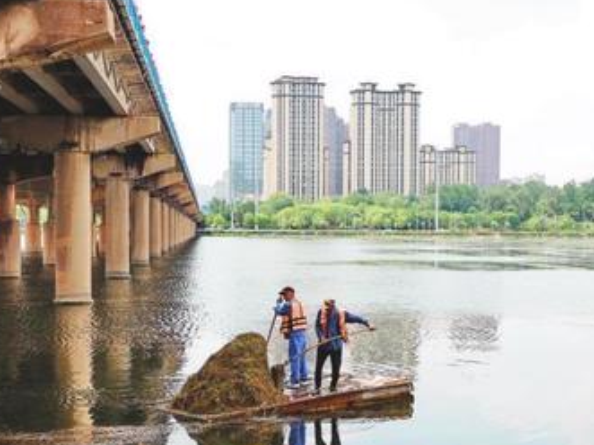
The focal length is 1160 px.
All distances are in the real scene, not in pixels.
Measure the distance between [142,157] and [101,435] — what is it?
45.3 meters

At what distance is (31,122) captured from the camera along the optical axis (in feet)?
131

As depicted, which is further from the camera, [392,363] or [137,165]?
[137,165]

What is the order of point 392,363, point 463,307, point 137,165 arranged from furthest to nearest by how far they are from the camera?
point 137,165 → point 463,307 → point 392,363

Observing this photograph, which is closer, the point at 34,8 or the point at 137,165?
the point at 34,8

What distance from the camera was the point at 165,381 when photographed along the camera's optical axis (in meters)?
20.6

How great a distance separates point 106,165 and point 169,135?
3.25 metres

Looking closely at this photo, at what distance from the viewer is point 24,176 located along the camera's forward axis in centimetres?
5195

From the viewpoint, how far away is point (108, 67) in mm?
32908

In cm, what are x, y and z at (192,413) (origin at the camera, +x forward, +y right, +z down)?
(1681, -151, 277)

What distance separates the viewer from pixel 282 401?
667 inches

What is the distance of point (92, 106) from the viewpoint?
3918cm

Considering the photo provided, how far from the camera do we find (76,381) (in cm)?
2069

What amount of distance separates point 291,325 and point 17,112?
24.6m

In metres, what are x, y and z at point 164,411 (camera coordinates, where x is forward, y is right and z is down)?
(17.31, -1.98, 2.82)

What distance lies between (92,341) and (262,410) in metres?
11.4

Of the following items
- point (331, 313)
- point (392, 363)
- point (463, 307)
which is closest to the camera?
point (331, 313)

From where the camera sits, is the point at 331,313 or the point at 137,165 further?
the point at 137,165

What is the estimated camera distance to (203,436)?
50.7 ft

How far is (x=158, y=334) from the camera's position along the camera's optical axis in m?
29.1

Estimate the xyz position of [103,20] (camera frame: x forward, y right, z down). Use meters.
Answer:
(19.10, -3.15, -3.28)

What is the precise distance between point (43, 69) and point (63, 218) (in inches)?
434

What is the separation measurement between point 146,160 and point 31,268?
13.4m
